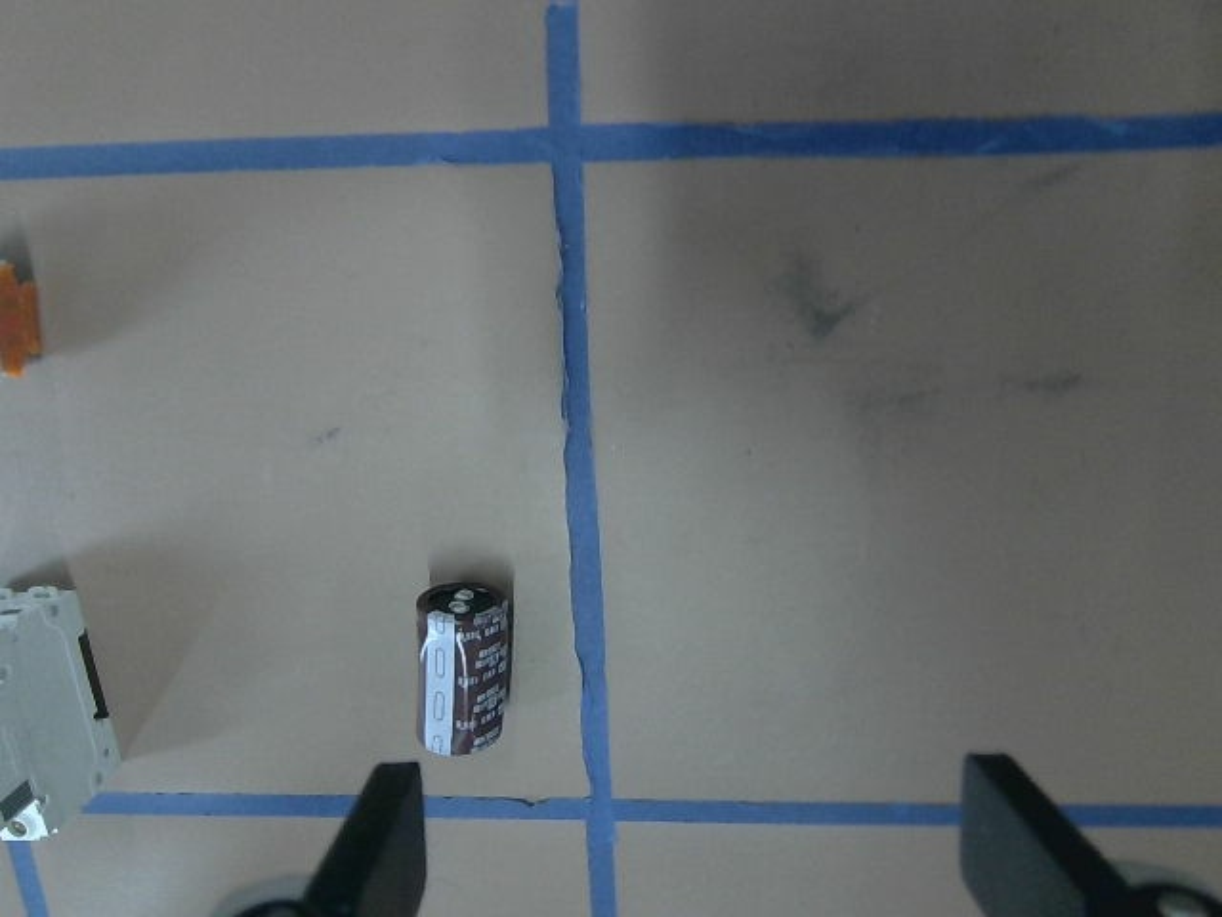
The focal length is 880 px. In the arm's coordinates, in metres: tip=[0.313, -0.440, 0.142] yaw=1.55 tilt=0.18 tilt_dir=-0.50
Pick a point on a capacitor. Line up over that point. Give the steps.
Capacitor: pixel (464, 619)
Where the gripper would land: (687, 521)
Gap right in the picture ≈ -0.071 m
Gap up in the picture ≈ -0.024 m
Picture right, in the arm's axes = (cos(yaw), sin(yaw)) = (cos(1.55), sin(1.55)) = (0.021, 1.000)
Picture up, in the arm's axes = (-sin(yaw), cos(yaw)) = (-1.000, 0.021)
Move = gap right · picture right + gap up · picture up = -0.071 · (0.021, 1.000) + (-0.024) · (-1.000, 0.021) = (0.023, -0.072) m
Target = tip + move = (0.313, -0.440) + (0.023, -0.072) = (0.336, -0.512) m
Length of the move = √(0.023² + (-0.072)²) = 0.076 m
Lined up already (within 0.02 m)? 0.076 ≥ 0.02, so no
